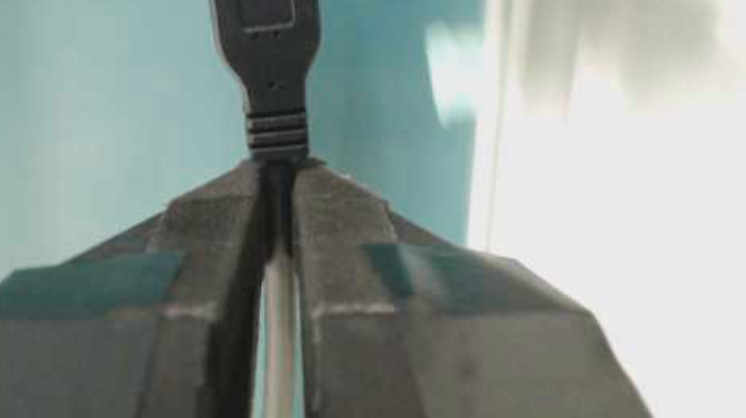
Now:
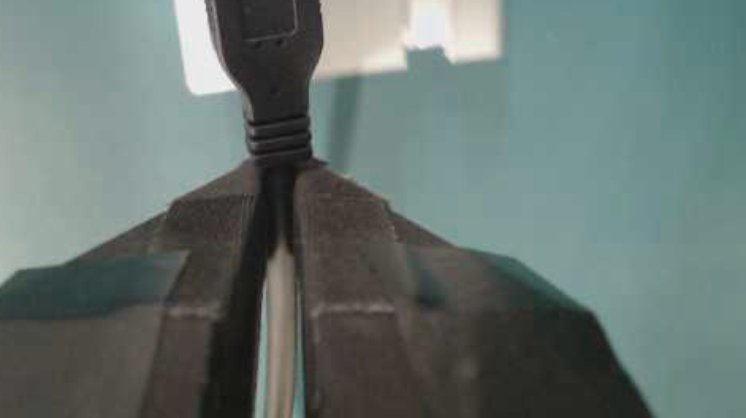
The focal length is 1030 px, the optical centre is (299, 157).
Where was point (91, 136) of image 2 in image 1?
out of view
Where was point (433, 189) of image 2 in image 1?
out of view
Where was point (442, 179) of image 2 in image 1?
out of view
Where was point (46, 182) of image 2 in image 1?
out of view
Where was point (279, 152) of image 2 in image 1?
moved
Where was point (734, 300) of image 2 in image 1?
out of view
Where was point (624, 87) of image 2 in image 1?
out of view
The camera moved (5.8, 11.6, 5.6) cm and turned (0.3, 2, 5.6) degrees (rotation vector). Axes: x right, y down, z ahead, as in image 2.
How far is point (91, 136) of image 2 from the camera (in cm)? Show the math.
Match in image 1: out of view, so can't triangulate
Depth ≈ 21.6 cm
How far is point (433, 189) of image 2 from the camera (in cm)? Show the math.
Match in image 1: out of view, so can't triangulate
Depth ≈ 23.2 cm
